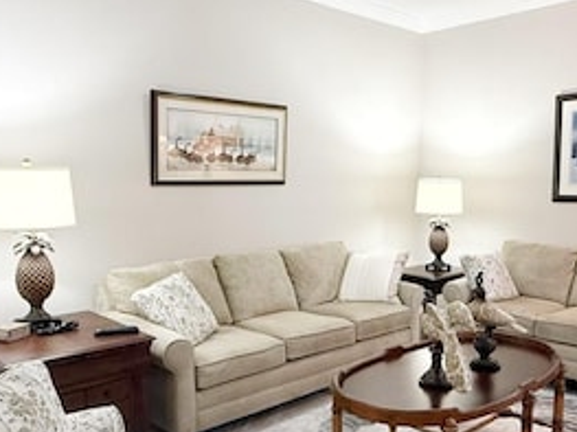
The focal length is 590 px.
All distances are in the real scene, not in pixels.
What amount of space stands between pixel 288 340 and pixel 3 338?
1436mm

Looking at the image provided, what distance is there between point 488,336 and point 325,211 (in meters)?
2.19

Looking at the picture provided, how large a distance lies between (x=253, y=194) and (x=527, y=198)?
2215mm

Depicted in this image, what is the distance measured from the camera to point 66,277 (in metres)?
3.38

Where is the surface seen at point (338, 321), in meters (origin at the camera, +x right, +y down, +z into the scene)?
(0.33, 0.67, 3.67)

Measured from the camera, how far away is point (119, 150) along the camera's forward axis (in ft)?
11.7

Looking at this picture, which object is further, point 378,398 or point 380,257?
point 380,257

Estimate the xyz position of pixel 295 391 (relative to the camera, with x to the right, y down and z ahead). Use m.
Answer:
(0.05, 1.03, 3.37)

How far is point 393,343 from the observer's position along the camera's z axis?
3995 millimetres

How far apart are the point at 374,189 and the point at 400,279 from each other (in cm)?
109

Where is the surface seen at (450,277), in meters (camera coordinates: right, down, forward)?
(1.24, 0.48, 4.36)

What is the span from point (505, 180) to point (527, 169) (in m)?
0.21

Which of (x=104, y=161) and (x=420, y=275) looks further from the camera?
(x=420, y=275)

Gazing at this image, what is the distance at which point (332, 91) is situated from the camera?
470 centimetres

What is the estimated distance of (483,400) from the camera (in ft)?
7.66

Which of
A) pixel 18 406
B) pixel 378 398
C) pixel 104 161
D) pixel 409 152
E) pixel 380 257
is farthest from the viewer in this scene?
pixel 409 152

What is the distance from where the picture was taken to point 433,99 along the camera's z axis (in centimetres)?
530

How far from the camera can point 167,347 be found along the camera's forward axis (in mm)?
2841

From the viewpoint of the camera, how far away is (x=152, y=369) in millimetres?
3008

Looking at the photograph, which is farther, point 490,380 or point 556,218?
point 556,218

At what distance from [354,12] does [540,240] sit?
2351 millimetres

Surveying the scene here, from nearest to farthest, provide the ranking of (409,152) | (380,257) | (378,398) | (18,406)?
(18,406)
(378,398)
(380,257)
(409,152)

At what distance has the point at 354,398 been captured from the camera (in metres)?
2.38
